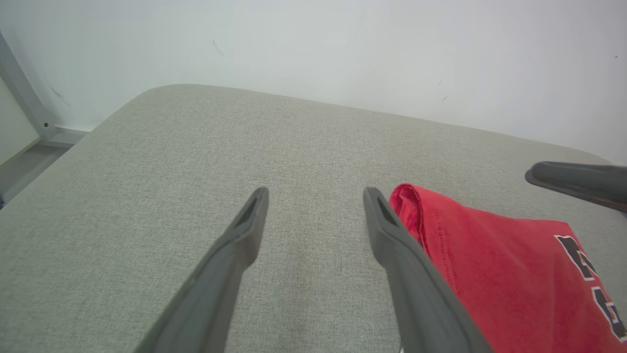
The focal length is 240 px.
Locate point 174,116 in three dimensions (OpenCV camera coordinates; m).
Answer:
(-0.194, -0.075, 0.336)

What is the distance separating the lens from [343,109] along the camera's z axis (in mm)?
439

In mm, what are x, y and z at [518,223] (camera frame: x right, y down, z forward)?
(212, 55, 237)

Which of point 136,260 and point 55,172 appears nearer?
point 136,260

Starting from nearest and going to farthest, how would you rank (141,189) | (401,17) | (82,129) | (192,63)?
(141,189) < (401,17) < (192,63) < (82,129)

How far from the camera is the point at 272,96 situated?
434 mm

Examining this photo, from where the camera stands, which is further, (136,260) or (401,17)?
(401,17)

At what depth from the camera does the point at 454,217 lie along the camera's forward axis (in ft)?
0.65

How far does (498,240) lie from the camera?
0.679 ft

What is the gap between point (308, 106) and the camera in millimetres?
423

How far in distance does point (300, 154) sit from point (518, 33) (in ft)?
1.93

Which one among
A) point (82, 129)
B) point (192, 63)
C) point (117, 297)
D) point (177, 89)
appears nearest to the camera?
point (117, 297)

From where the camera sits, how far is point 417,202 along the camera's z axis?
0.20m

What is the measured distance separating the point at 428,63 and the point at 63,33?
0.85m

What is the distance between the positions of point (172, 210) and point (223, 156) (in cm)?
8.4

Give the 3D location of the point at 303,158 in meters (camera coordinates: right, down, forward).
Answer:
(-0.010, -0.014, 0.294)

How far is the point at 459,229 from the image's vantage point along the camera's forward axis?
19.5 centimetres

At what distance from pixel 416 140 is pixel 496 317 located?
0.854 feet

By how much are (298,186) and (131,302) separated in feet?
0.55

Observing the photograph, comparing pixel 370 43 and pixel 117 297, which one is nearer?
pixel 117 297

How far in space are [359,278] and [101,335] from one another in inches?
7.42

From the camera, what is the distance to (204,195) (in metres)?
0.24

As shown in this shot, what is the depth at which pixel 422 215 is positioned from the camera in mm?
191
